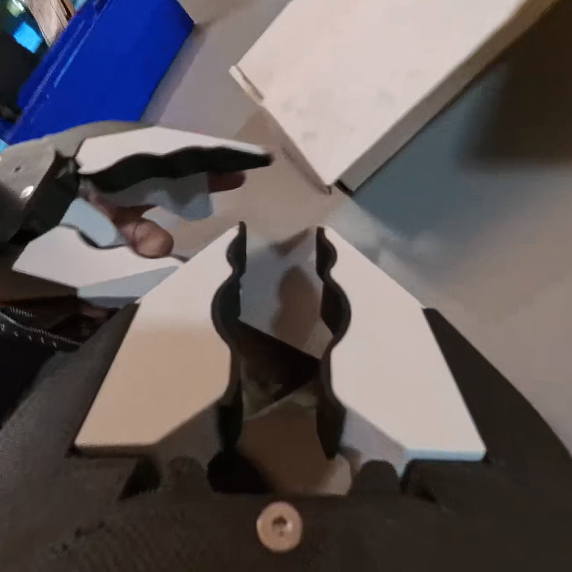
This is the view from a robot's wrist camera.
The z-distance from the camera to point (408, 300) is 9.7 centimetres.
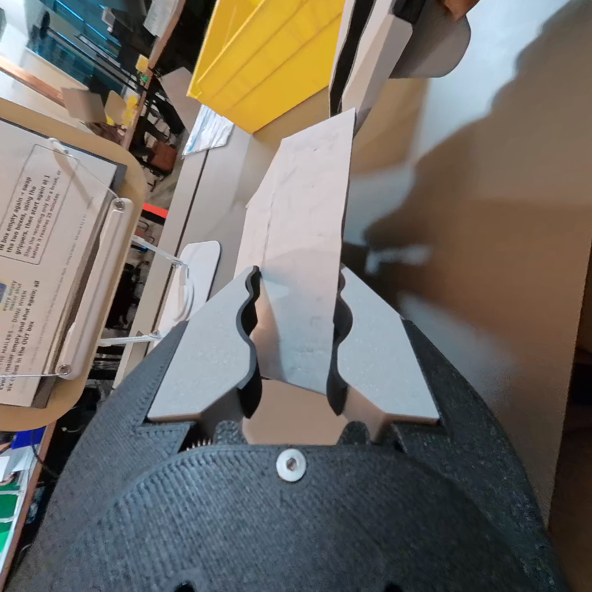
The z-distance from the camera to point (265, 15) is 23.6 centimetres.
